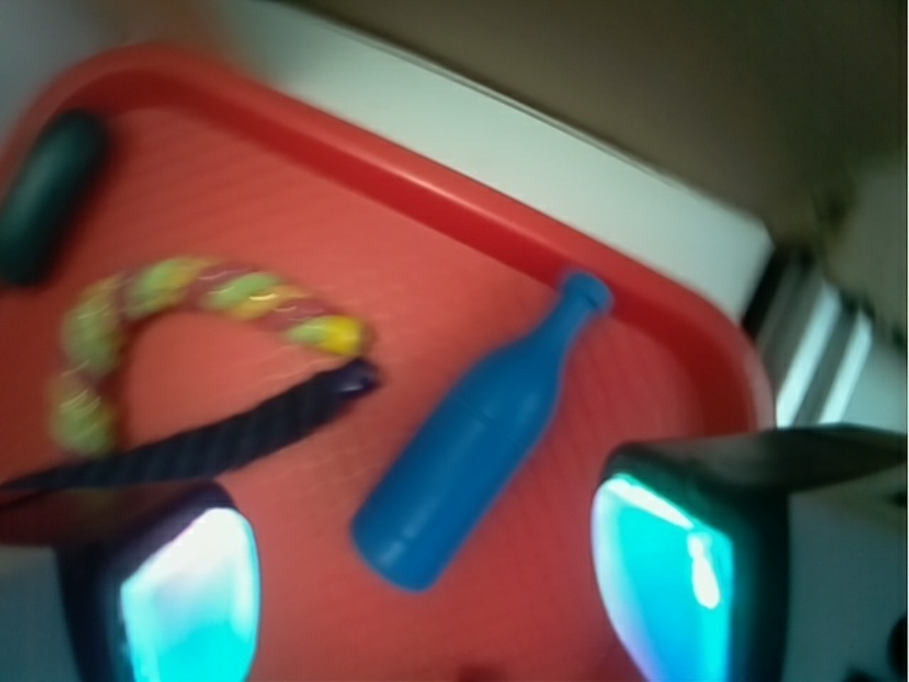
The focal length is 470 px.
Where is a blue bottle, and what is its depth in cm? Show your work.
Location: (433, 496)
Edge pixels: (378, 570), (595, 280)
Span in the image = √((595 − 378)² + (570 − 280)²) = 362 px
Real span ≈ 11.0 cm
Distance = focal length × real span ÷ span in the image = 470 × 11.0 ÷ 362 = 14.3 cm
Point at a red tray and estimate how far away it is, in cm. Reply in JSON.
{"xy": [225, 169], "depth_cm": 16.0}
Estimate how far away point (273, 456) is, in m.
0.16
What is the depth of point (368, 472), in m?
0.16
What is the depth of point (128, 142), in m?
0.16
